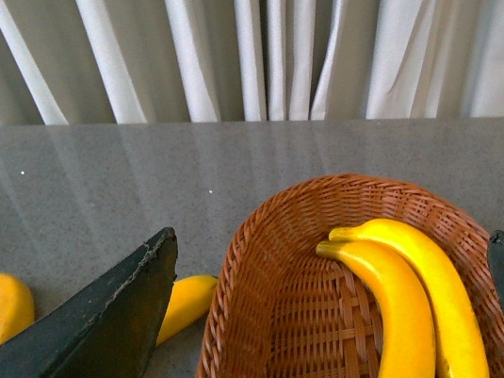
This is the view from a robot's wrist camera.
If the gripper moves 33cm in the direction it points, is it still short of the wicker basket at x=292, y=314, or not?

no

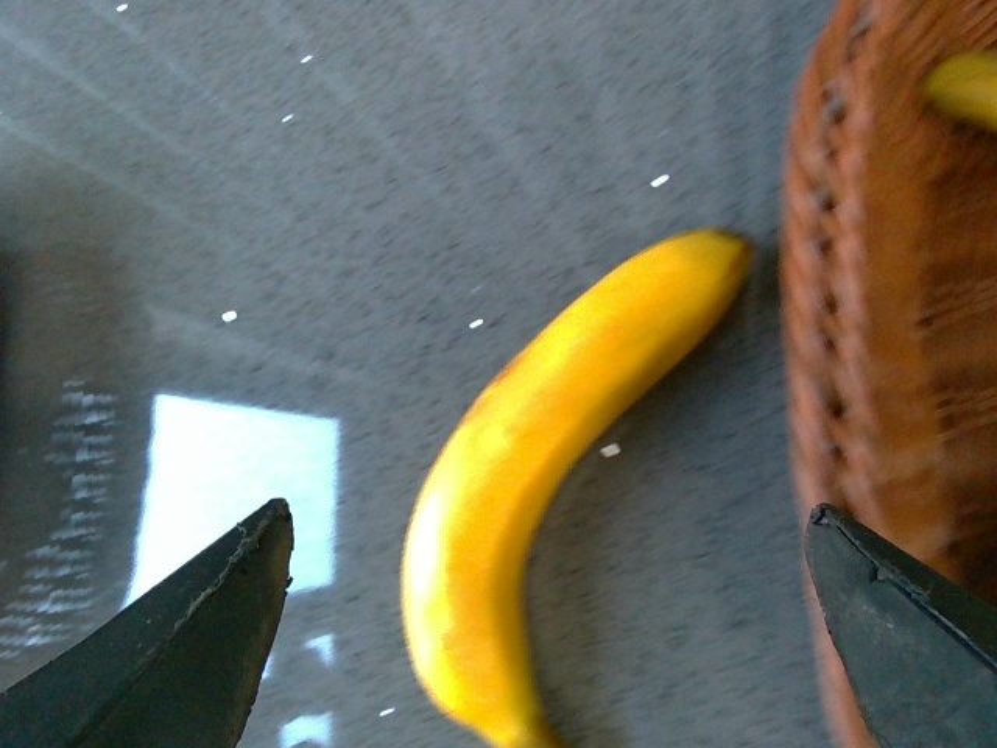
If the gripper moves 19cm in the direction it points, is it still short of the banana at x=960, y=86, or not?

no

